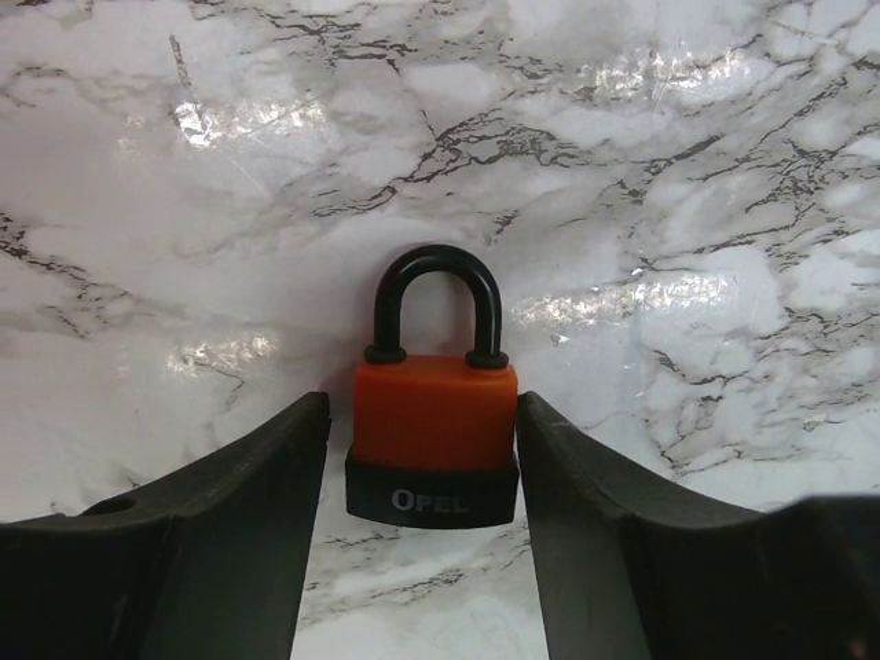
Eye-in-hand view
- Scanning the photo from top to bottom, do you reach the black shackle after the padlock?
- no
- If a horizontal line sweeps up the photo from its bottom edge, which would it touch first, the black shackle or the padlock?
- the padlock
